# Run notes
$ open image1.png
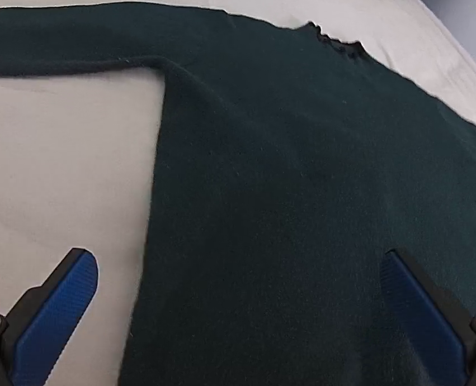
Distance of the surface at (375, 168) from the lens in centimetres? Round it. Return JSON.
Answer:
{"result_cm": 35}
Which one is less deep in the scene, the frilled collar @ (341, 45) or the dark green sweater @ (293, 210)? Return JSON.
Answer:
{"result": "dark green sweater"}
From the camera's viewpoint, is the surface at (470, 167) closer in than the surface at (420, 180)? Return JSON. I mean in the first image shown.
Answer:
{"result": false}
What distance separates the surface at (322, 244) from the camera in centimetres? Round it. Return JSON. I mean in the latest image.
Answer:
{"result_cm": 27}
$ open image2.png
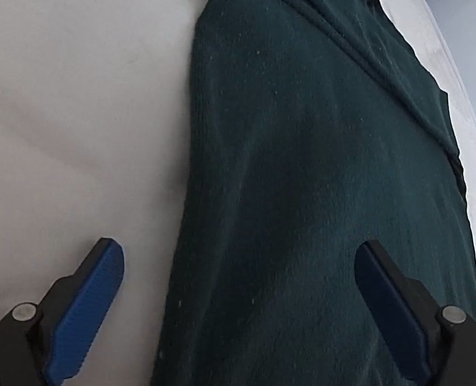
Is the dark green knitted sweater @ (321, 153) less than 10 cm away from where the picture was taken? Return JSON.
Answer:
{"result": false}
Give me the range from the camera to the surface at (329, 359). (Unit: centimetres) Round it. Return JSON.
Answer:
{"result_cm": 17}
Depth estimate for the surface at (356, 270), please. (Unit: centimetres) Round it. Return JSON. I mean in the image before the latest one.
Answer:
{"result_cm": 26}
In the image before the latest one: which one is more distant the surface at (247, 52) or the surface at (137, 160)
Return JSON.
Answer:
{"result": "surface at (247, 52)"}
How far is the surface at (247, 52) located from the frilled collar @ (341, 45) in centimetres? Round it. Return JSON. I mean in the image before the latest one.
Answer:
{"result_cm": 22}
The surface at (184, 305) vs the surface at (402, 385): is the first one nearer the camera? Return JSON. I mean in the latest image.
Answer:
{"result": true}
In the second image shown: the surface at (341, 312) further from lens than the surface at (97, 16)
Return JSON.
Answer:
{"result": true}
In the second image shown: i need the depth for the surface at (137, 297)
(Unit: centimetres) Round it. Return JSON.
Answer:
{"result_cm": 12}
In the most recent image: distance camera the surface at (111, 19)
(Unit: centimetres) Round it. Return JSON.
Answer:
{"result_cm": 15}
